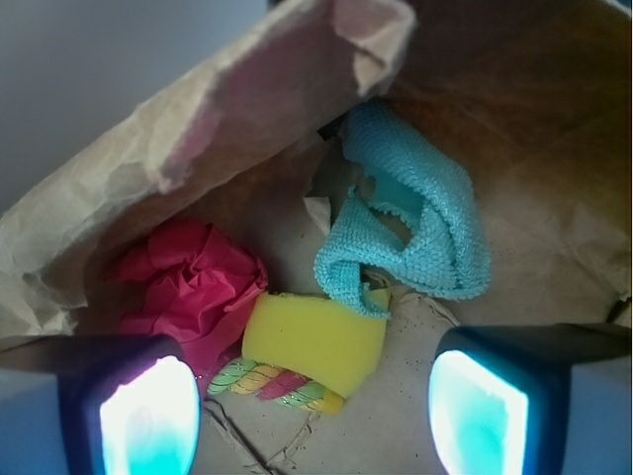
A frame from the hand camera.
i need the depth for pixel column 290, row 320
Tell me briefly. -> The range from the camera to pixel column 290, row 320 is 13.2 cm.
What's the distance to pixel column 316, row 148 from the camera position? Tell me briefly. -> Seen from the camera, pixel column 316, row 148 lies at a depth of 13.5 cm.
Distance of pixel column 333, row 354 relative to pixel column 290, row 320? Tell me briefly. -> Pixel column 290, row 320 and pixel column 333, row 354 are 2.2 cm apart.
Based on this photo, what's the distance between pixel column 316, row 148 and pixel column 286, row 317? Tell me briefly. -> Between pixel column 316, row 148 and pixel column 286, row 317, the distance is 7.0 cm.
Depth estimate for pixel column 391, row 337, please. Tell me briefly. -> The z-distance from the camera to pixel column 391, row 337 is 14.2 cm.
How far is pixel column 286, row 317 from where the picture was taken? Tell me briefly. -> Relative to the camera, pixel column 286, row 317 sits at a depth of 13.3 cm.
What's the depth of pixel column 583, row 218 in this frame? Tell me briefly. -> From the viewpoint of this photo, pixel column 583, row 218 is 12.8 cm away.
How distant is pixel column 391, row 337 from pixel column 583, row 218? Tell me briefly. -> Straight-line distance, pixel column 583, row 218 to pixel column 391, row 337: 9.6 cm.
